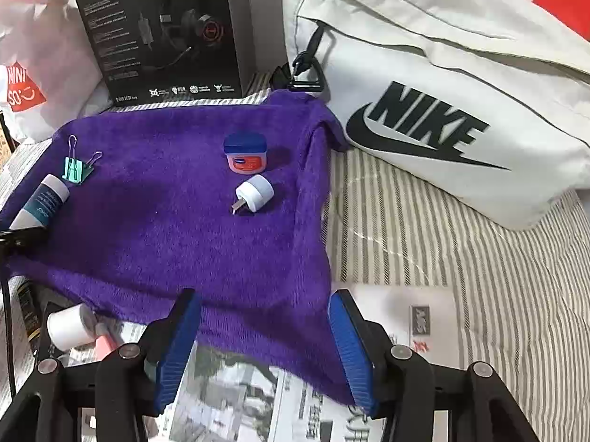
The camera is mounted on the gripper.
what's the real distance the small jar seen at (244, 150) to the Nike bag seen at (447, 75)
Round it. Best guess: 7 inches.
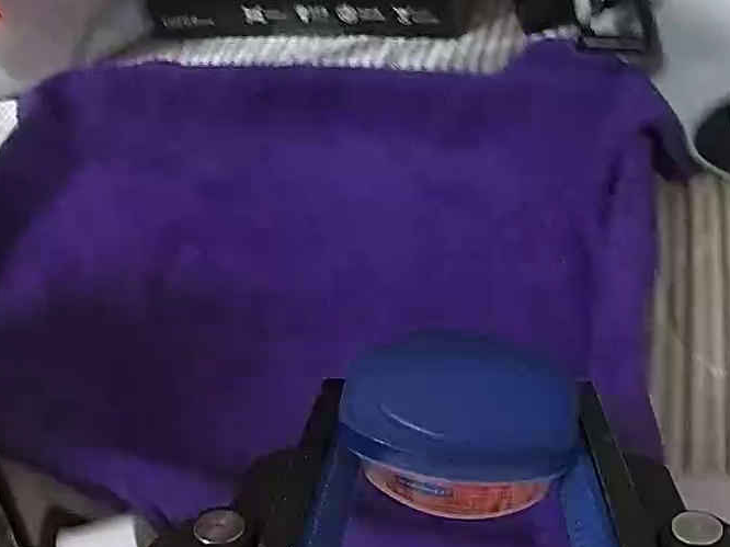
what's the real distance the blue lid seen at (429, 405) to the purple towel seen at (136, 306)
Round it. Best guess: 9 inches.
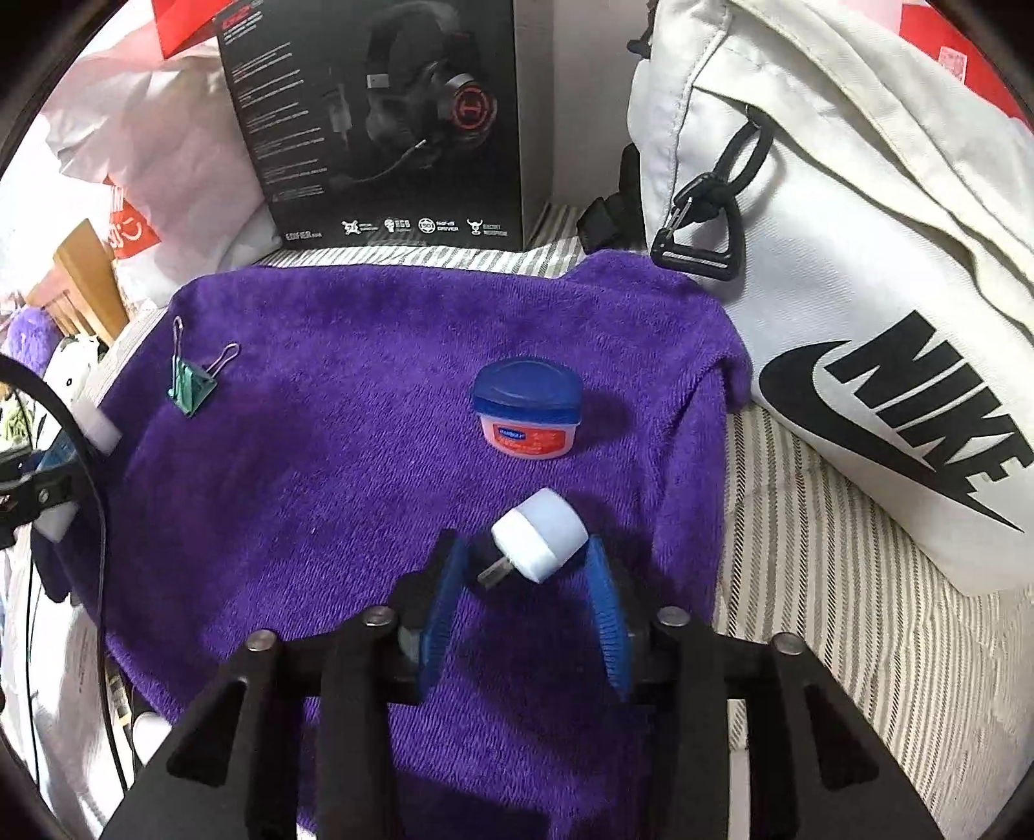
what's the real distance the purple towel seen at (282, 508) to the small jar seen at (525, 400)
Round it. Best guess: 4 inches.
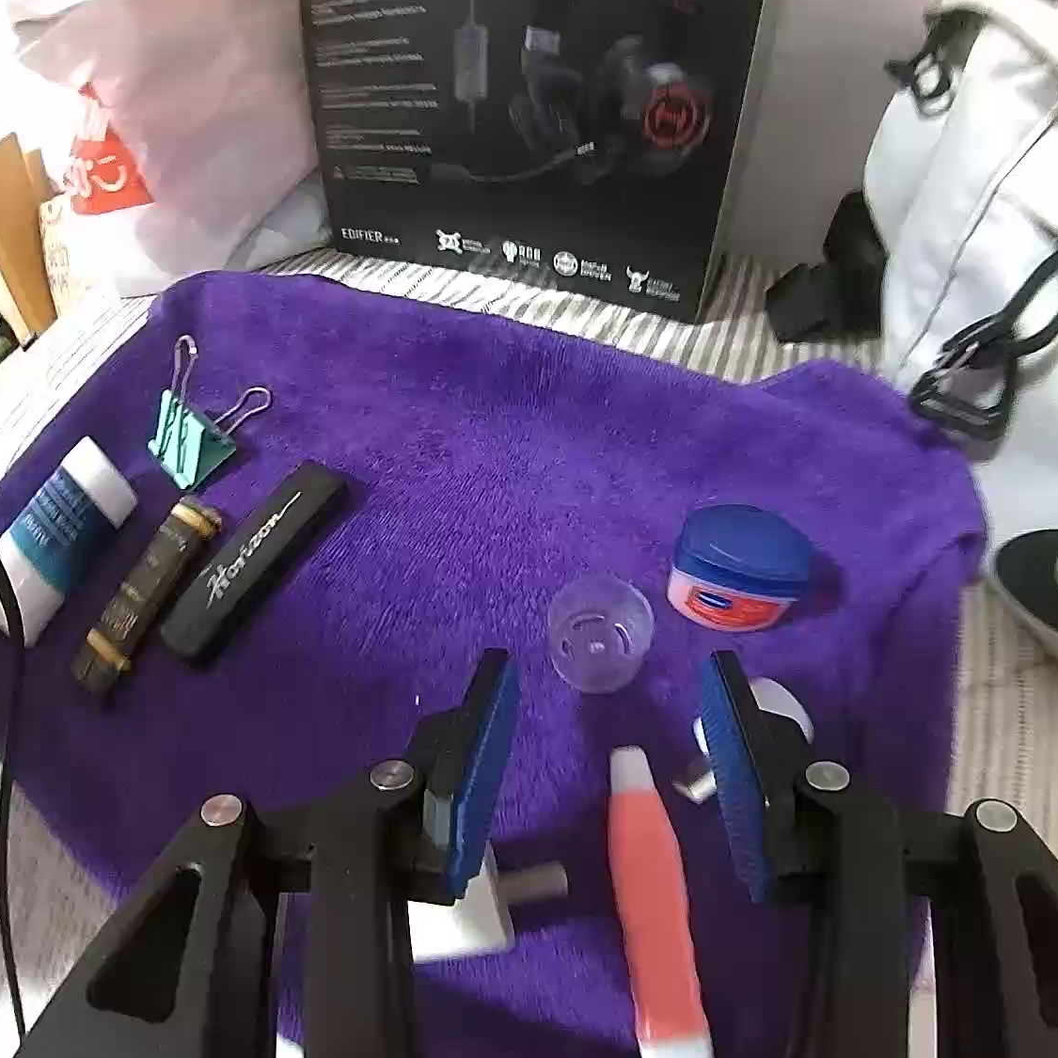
what's the real distance the towel seen at (511, 458) to the blue-lidded jar seen at (740, 568)
Round it. Best guess: 4 inches.
